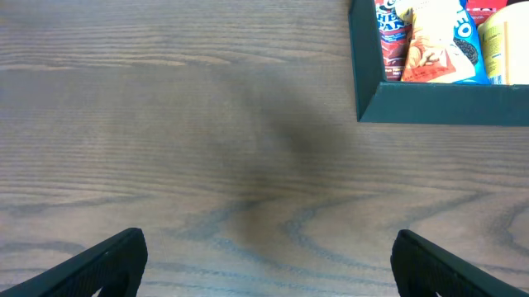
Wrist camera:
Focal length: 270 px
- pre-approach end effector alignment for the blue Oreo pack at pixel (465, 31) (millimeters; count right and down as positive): +203, -60
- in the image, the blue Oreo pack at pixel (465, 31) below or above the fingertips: above
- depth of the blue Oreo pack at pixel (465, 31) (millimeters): 271
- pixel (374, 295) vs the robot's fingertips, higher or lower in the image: lower
